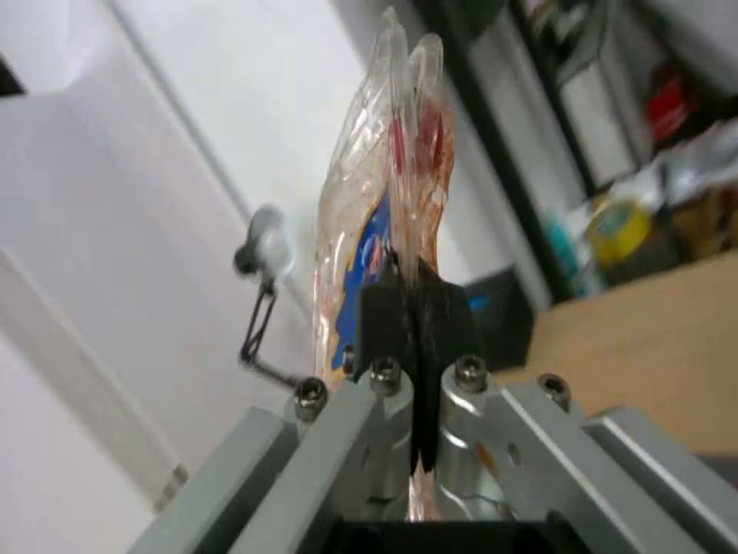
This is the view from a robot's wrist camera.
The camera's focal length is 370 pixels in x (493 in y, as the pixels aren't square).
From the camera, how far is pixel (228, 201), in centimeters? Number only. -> 103.6
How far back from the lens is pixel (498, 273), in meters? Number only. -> 0.717
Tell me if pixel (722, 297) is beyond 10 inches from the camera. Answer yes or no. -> Yes
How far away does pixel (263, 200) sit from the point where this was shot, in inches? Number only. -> 39.4
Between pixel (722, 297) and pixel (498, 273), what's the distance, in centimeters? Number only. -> 31.6
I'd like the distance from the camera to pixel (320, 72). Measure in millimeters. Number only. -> 732
